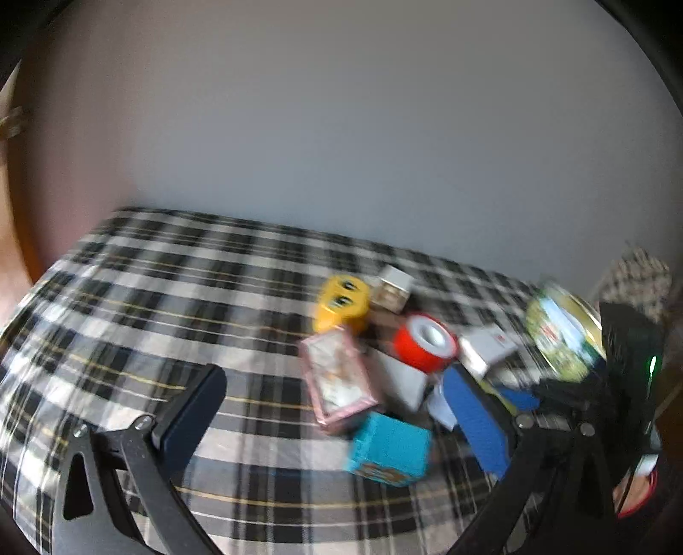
Query: Is it the spot at (414,341) or the spot at (358,150) that's farther from the camera?
Result: the spot at (358,150)
Query: depth from camera for the spot at (405,249)
Result: 423 mm
Query: Check whether the distance from the camera to the spot at (374,164) exceeds 200 mm. Reply YES or NO.
Result: YES
